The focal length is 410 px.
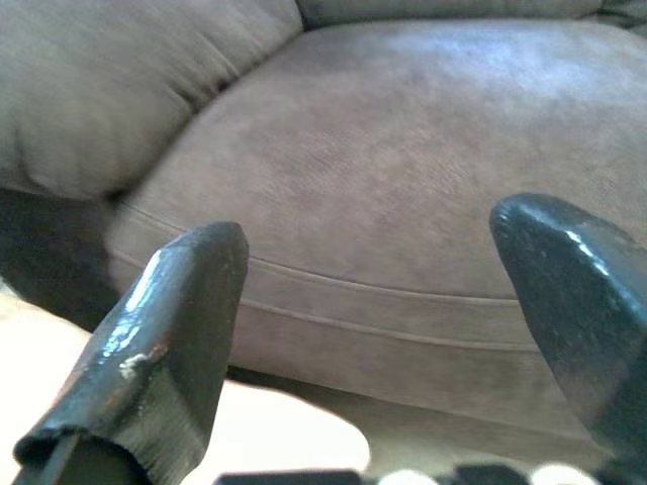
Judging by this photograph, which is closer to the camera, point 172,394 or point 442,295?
point 172,394

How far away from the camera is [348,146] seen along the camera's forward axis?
315mm

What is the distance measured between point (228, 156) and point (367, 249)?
138 millimetres

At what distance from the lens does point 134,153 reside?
315 millimetres

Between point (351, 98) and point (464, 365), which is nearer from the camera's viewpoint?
point (464, 365)

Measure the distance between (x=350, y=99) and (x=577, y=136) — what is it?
178 mm

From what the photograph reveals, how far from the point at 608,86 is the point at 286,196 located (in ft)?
0.926

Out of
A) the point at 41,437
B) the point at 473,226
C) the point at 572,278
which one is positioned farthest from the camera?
the point at 473,226

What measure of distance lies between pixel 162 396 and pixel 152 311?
13 mm

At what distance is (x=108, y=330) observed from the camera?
6.1 centimetres

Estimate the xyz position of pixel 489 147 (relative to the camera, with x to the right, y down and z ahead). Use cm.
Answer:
(12.2, -6.4, 29.4)

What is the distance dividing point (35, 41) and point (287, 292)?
0.244m

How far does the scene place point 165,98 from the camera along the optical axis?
0.344 m

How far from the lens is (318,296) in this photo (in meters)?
0.297

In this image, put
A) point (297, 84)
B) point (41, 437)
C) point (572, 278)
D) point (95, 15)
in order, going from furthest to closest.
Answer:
point (297, 84) > point (95, 15) > point (572, 278) > point (41, 437)

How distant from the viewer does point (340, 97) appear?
0.361 m

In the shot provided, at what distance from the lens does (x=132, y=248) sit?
1.067 feet

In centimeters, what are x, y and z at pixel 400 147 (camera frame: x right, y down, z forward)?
(6.0, -6.6, 30.6)

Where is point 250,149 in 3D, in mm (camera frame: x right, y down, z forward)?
(-57, -70, 331)

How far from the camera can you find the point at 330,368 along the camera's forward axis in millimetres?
331

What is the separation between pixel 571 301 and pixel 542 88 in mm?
330

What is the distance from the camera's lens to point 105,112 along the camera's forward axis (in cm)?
29.5

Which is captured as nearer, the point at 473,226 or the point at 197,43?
the point at 473,226
